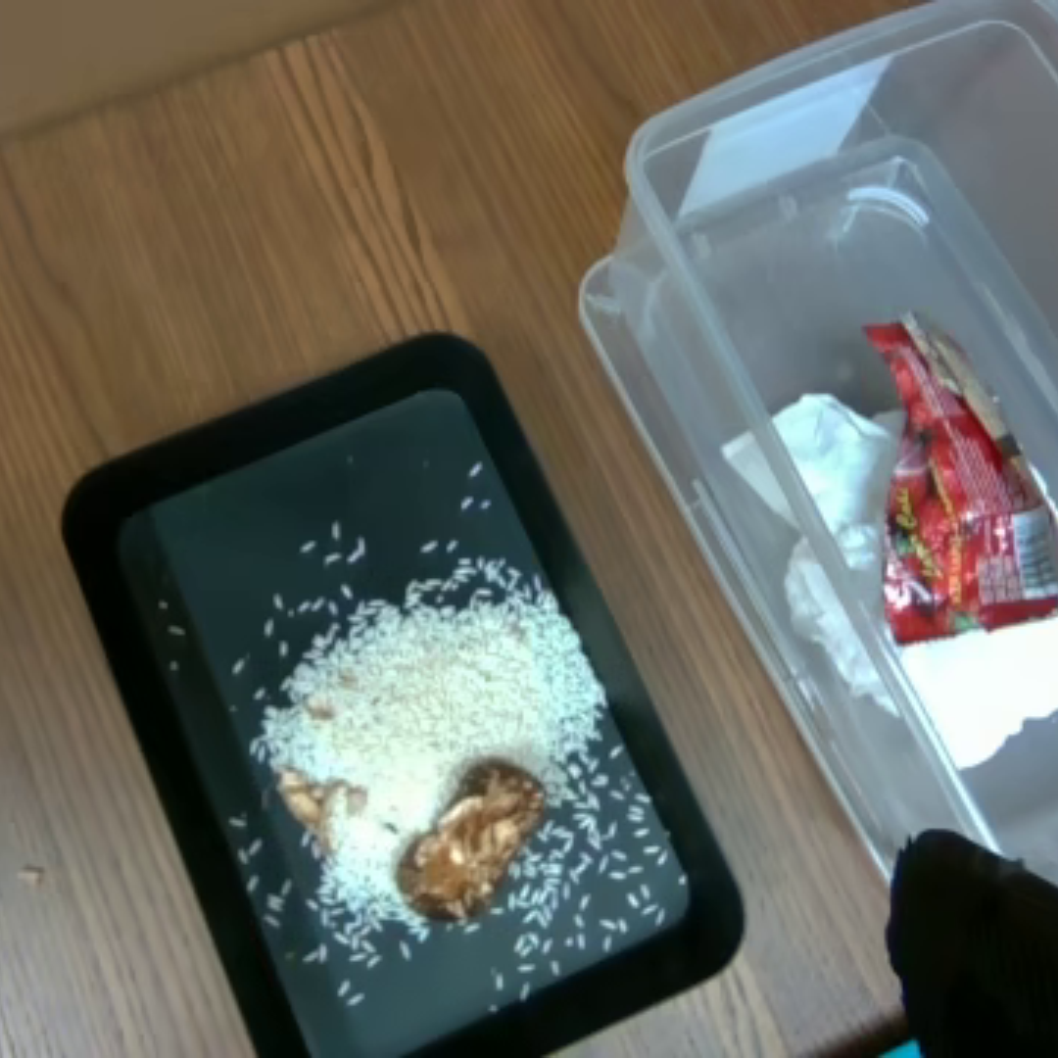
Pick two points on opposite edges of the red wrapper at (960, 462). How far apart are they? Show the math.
Actual span ≈ 12.4 cm
Endpoints: (939, 334), (989, 627)
Apparent span = √((989 - 939)² + (627 - 334)²) = 297 px
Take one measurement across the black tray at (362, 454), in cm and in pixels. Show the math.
Actual span ≈ 20.0 cm
Endpoints: (171, 819), (618, 640)
Apparent span = √((618 - 171)² + (819 - 640)²) = 482 px
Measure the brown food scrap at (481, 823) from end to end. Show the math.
Actual span ≈ 6.8 cm
Endpoints: (425, 913), (516, 769)
Apparent span = √((516 - 425)² + (913 - 769)²) = 170 px
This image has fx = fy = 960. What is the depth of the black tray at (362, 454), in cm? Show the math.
Distance = focal length × actual span / apparent span = 960 × 20.0 / 482 = 39.8 cm
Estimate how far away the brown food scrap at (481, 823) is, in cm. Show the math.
Distance = focal length × actual span / apparent span = 960 × 6.8 / 170 = 38.4 cm
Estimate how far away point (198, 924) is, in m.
0.382
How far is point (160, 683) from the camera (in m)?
0.402
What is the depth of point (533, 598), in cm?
41.2
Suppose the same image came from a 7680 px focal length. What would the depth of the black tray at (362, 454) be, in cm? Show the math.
Distance = focal length × actual span / apparent span = 7680 × 20.0 / 482 = 318.7 cm
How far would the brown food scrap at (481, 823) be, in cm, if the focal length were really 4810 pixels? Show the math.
Distance = focal length × actual span / apparent span = 4810 × 6.8 / 170 = 192.4 cm
